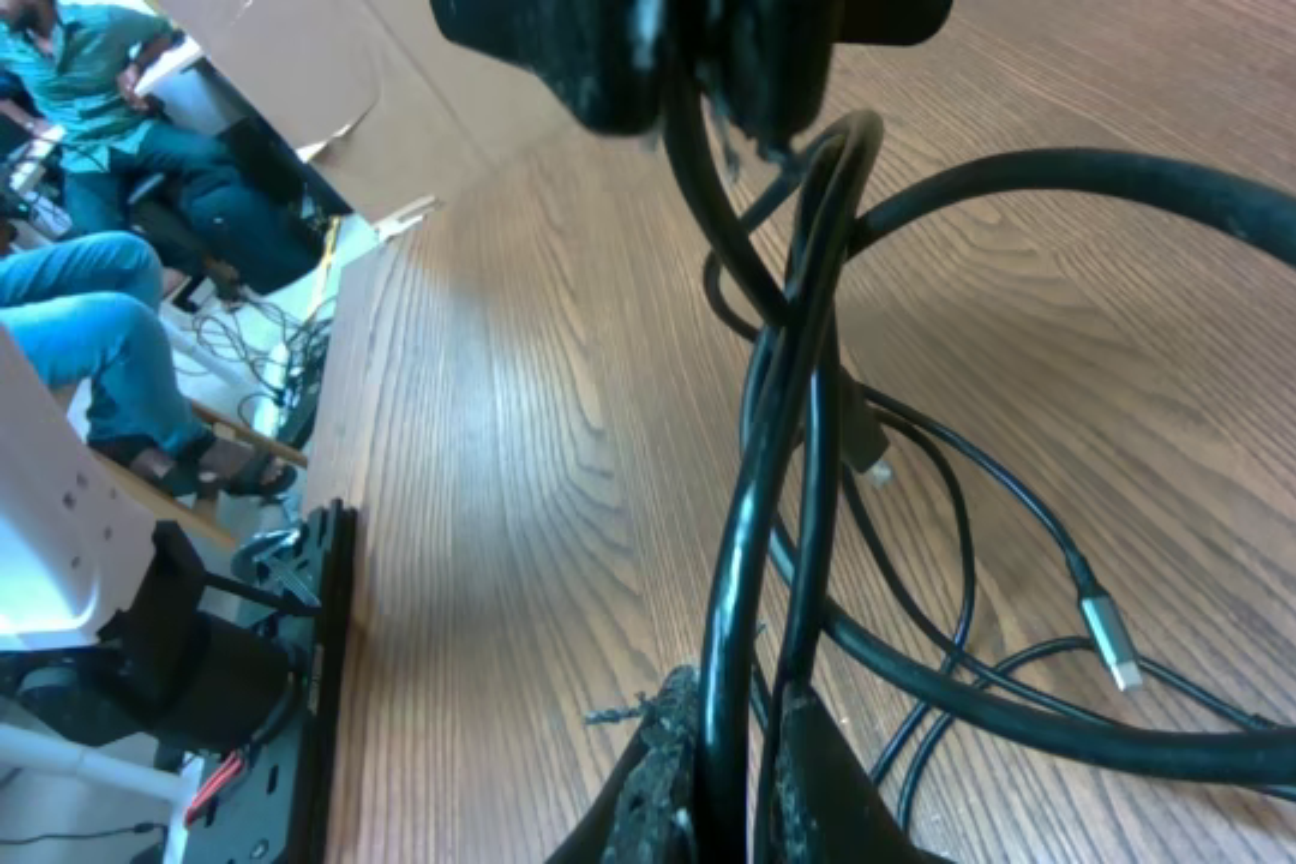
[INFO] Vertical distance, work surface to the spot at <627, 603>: 0.0 inches
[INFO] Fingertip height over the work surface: 9.4 inches
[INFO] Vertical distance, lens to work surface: 12.8 inches
